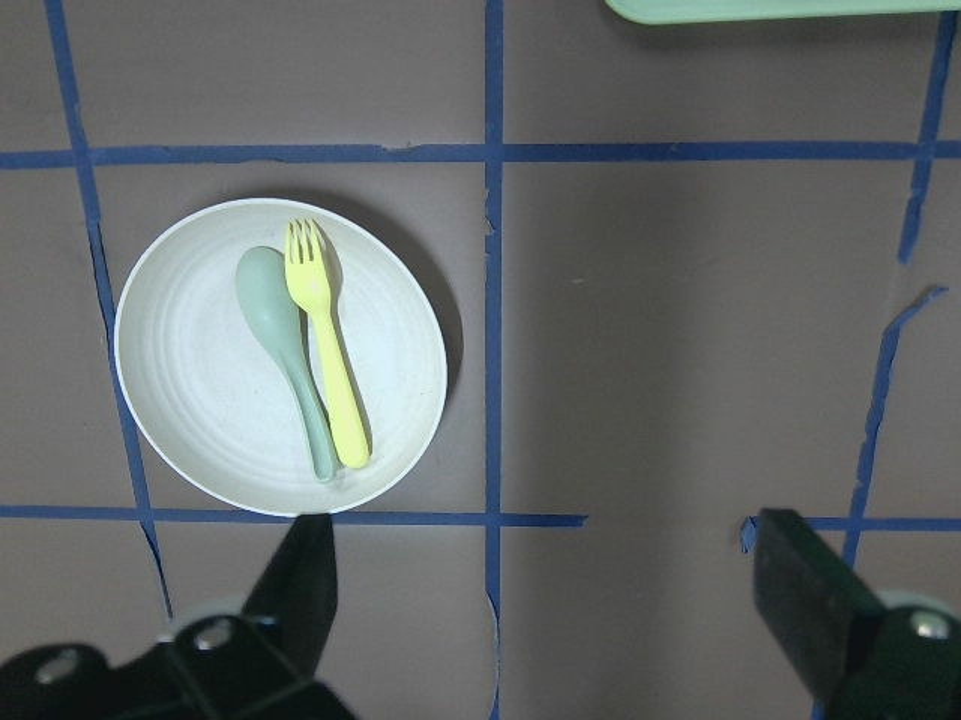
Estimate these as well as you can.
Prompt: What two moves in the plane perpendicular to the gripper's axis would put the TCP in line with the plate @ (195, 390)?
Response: left by 8.1 in, down by 1.6 in

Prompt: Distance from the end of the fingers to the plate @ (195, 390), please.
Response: 13.6 in

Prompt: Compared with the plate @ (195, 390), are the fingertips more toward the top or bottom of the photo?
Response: bottom

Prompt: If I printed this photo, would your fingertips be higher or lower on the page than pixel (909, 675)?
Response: higher

